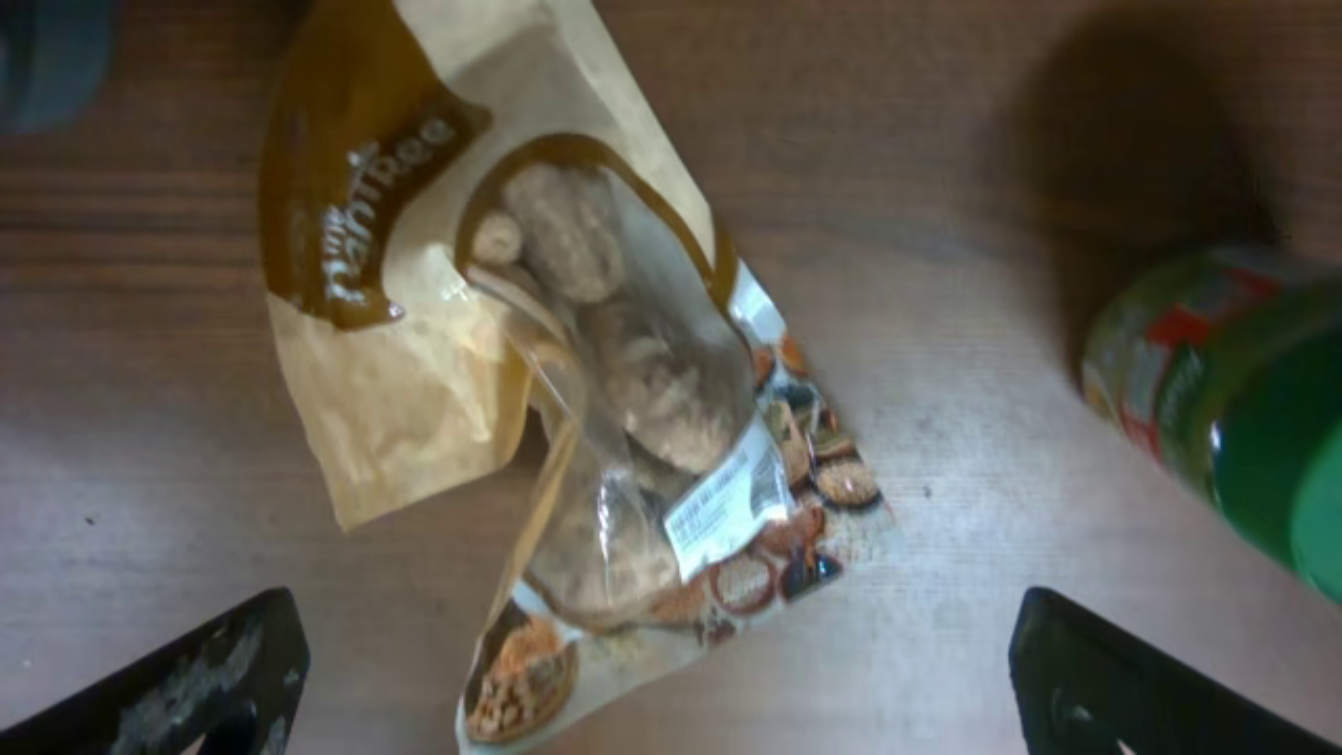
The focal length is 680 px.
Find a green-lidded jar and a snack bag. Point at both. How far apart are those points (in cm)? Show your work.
Green-lidded jar: at (1213, 349), depth ~ 16.4 cm
Snack bag: at (506, 271), depth ~ 15.9 cm
Offset across the image ~ 17.1 cm
Depth offset = 16.4 - 15.9 = 0.5 cm
Total distance = sqrt(offset across the image**2 + depth offset**2) = sqrt(17.1**2 + 0.5**2) = 17.1 cm
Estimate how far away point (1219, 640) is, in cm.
26.0
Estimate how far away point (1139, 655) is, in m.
0.073
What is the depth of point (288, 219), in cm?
14.1
